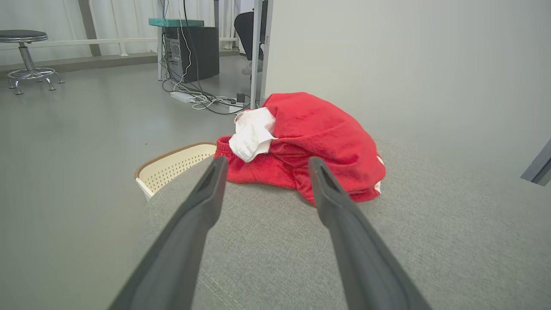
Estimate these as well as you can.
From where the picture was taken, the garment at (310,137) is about 24.7 centimeters away.
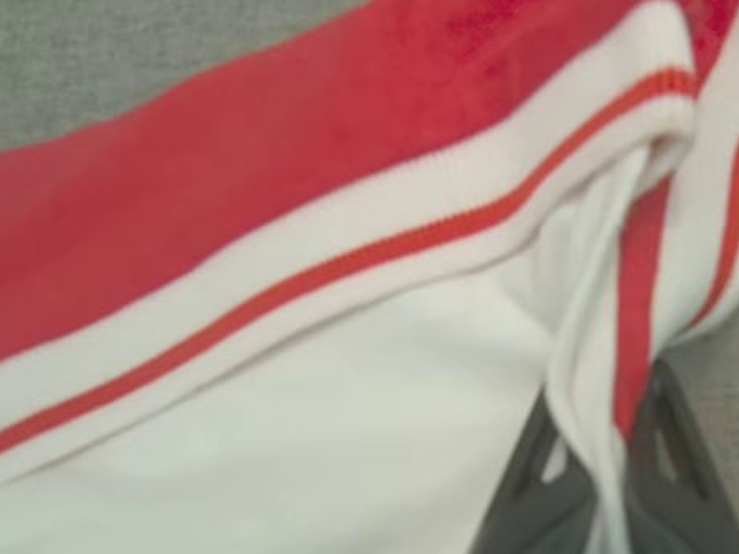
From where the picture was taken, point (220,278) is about 14.9 centimeters away.
